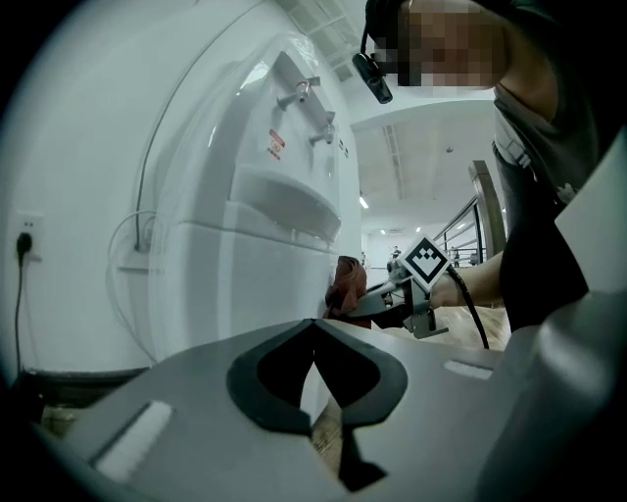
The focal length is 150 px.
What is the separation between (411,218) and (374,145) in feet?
10.96

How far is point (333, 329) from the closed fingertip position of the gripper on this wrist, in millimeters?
24

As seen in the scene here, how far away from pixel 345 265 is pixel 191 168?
23.1 cm

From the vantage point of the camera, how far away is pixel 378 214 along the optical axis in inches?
223.56

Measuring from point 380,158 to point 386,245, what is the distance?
3804mm

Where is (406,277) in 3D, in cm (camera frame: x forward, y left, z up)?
(20.0, -14.1, -4.4)

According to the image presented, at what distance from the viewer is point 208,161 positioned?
88mm

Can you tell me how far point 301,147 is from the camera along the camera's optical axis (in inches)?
9.59

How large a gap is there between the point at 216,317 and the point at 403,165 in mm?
4794

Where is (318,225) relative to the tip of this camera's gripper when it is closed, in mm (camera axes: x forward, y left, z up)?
(88, 0, 84)

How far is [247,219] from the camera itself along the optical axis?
0.12 metres

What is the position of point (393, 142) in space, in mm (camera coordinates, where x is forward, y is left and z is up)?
(2720, -1848, 2436)

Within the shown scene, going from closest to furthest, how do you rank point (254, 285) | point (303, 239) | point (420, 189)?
point (254, 285) < point (303, 239) < point (420, 189)

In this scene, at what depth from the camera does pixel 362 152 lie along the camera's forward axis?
10.382 ft

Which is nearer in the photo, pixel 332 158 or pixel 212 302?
pixel 212 302

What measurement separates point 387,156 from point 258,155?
4.26m

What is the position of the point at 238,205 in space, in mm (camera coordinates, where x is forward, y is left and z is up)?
(109, 60, 35)

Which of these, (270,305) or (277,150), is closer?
(270,305)

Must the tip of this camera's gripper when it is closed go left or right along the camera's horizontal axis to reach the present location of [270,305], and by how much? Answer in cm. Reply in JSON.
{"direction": "left", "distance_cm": 4.9}

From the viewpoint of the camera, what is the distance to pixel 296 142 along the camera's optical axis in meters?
0.23

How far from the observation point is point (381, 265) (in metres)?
6.09

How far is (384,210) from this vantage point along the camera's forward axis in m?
5.51

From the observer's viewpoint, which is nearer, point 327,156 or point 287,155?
point 287,155

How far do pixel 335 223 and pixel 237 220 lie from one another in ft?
0.49

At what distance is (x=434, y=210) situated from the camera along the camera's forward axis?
177.52 inches

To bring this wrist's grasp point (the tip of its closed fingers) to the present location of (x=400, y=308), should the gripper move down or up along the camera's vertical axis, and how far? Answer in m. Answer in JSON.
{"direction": "down", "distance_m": 0.041}

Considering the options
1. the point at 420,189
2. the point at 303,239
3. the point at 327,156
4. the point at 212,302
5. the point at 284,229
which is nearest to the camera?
the point at 212,302
